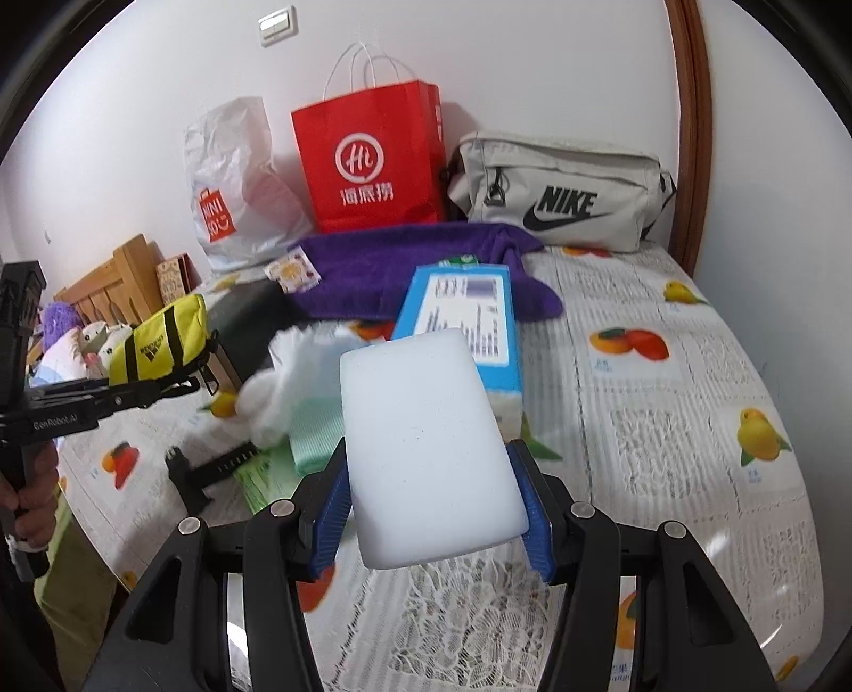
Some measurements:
Query: teleop here, will the white foam block fit between the pads at 9 centimeters open?
Result: yep
Query: Please estimate how far the white foam block at (433, 484) lies from the grey Nike bag at (566, 190).
Result: 46.9 centimeters
Query: In this picture, how far from the camera is the grey Nike bag?
Result: 40.7 centimeters
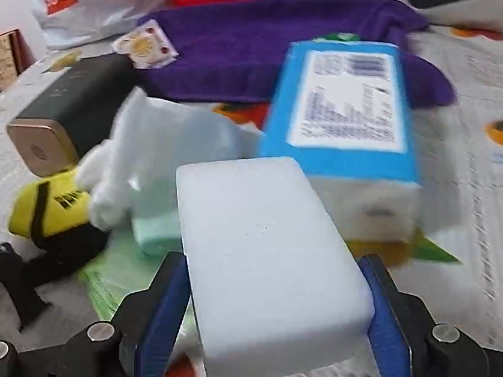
Query: In this picture, how far from the camera is the white foam block?
Result: 10.1 centimeters
